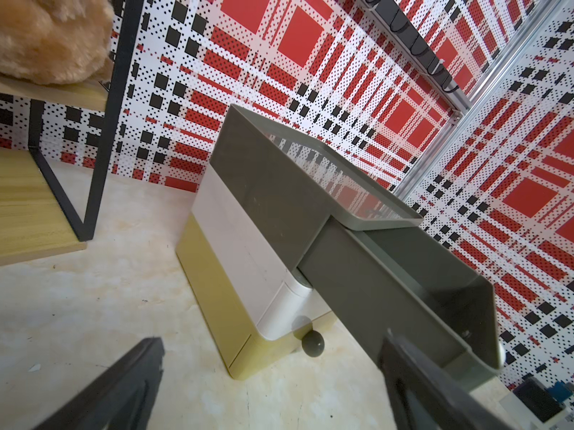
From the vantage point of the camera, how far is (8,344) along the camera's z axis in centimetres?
18.4

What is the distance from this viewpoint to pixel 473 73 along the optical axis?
682 millimetres

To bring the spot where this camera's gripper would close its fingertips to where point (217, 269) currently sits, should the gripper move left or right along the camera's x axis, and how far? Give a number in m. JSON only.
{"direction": "left", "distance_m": 0.077}

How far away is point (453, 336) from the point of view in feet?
0.46

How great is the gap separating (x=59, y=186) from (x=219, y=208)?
0.778ft

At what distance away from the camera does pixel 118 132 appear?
41.5 centimetres

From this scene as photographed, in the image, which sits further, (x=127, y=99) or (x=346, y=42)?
(x=346, y=42)

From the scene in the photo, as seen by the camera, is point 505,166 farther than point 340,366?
Yes

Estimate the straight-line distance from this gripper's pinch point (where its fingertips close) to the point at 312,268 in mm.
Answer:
110

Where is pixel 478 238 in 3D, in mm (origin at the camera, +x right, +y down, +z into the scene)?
(516, 61, 696)

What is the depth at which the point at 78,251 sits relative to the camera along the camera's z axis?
0.898 ft

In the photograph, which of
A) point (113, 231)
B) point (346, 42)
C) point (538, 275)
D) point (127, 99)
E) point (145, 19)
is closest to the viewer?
point (113, 231)

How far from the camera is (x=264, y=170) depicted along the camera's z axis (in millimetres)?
231

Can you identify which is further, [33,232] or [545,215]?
[545,215]

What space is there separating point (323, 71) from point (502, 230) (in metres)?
0.59

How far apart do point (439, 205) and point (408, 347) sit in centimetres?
81.8

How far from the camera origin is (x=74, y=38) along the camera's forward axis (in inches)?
5.65

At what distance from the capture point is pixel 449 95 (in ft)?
2.12

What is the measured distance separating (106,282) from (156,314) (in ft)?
0.22

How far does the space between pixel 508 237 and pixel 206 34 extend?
0.81 meters

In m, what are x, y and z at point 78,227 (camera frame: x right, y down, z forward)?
(-0.255, 0.014, 0.278)

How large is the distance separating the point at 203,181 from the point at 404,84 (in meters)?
0.57

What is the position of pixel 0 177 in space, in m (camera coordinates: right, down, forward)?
(-0.358, -0.044, 0.277)

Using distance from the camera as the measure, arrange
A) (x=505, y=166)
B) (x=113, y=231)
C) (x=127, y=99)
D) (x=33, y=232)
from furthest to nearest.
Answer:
(x=505, y=166), (x=127, y=99), (x=113, y=231), (x=33, y=232)

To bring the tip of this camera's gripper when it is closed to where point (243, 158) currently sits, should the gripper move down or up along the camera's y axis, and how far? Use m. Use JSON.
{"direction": "up", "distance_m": 0.105}

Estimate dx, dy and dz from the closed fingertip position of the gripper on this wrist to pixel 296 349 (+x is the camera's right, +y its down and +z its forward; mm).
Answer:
(19, 125, 242)

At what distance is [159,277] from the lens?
0.31 m
